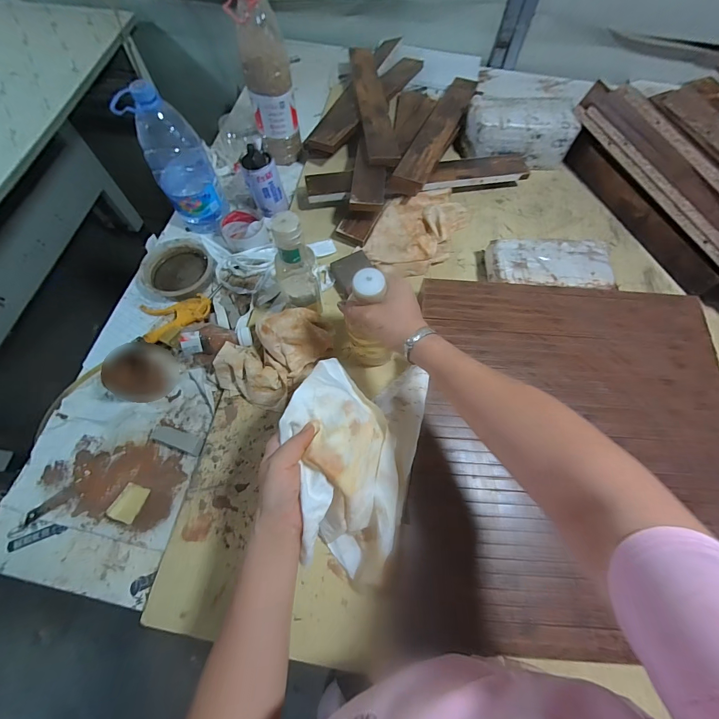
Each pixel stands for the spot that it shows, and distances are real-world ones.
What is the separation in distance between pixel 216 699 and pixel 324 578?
18.1 centimetres

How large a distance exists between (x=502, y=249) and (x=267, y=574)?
24.02 inches

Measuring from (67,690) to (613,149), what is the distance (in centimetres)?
230.5

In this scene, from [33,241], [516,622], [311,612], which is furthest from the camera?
[33,241]

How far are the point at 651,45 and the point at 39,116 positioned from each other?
161.6cm

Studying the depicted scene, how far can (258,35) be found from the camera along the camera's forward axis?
0.580 metres

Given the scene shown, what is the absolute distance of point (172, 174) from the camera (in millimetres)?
630

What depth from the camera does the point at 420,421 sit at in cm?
46.2

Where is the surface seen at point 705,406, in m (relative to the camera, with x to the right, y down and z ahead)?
(0.508, 0.069, 0.494)

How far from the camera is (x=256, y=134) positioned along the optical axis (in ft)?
2.452

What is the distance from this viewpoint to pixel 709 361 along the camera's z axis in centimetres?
52.5

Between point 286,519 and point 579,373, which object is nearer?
point 286,519

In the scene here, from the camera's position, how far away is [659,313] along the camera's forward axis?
1.853 ft

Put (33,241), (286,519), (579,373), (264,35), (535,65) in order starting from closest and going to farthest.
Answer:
(286,519), (579,373), (264,35), (535,65), (33,241)

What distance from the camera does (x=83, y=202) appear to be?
1.390m

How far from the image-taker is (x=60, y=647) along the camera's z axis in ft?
3.986

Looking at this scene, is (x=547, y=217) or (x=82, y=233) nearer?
(x=547, y=217)

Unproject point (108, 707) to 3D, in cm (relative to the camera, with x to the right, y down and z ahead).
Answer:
(-92.8, 129.0, 124.7)

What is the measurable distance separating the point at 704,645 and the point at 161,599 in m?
0.546

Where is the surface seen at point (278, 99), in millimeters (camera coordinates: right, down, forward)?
(-158, -511, 661)

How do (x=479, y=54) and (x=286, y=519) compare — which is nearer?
(x=286, y=519)

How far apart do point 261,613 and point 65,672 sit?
157.4 centimetres

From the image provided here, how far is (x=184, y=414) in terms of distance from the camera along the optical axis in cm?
55.9
